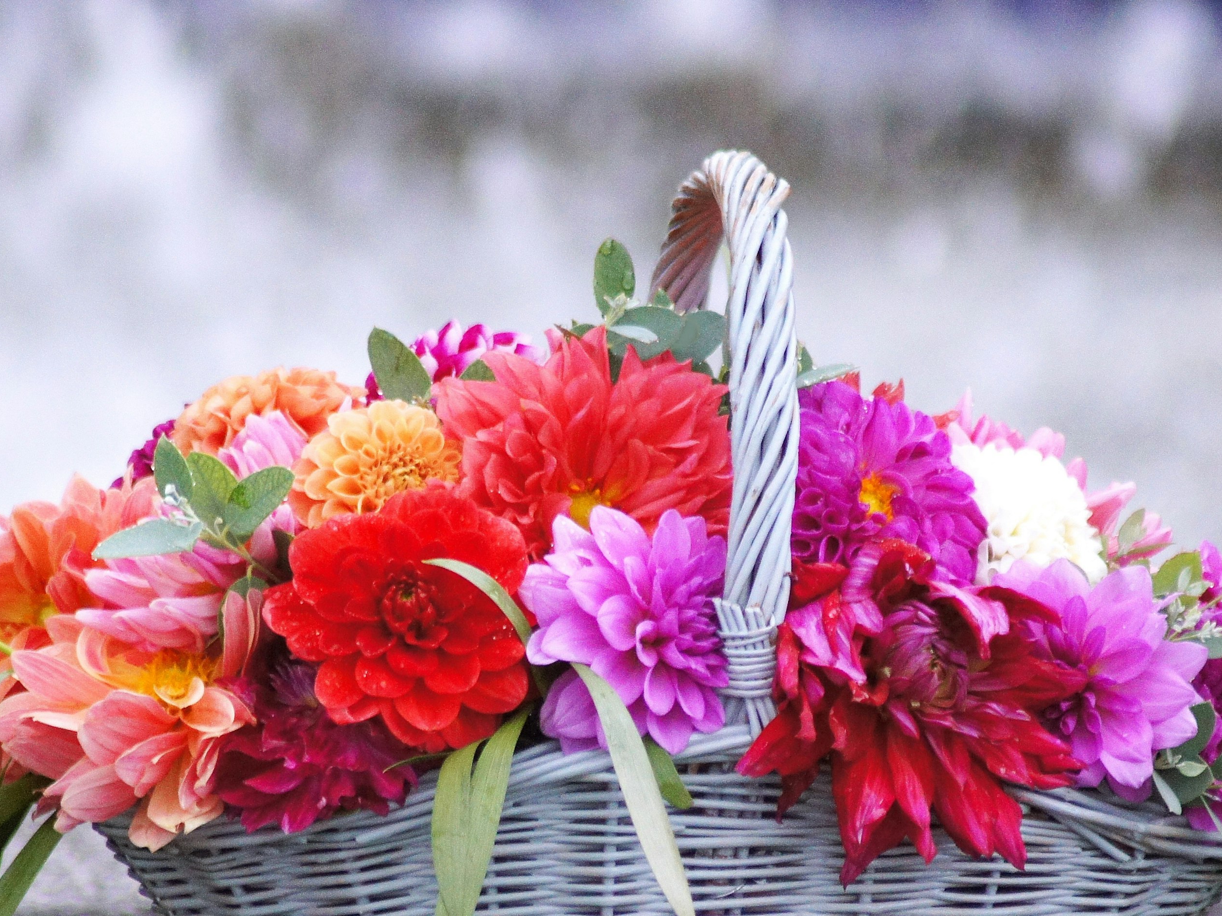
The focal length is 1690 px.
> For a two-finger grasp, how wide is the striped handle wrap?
I'd put it at 1.0in.
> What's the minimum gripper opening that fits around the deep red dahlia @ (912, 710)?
Just about 5.0in.
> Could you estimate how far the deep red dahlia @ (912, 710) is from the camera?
I'd estimate 24.3in.
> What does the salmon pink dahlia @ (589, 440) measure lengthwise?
4.4in.
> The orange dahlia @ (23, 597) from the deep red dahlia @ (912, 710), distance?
Best guess: 14.3in.
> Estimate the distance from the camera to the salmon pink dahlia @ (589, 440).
Somewhere near 26.1in.
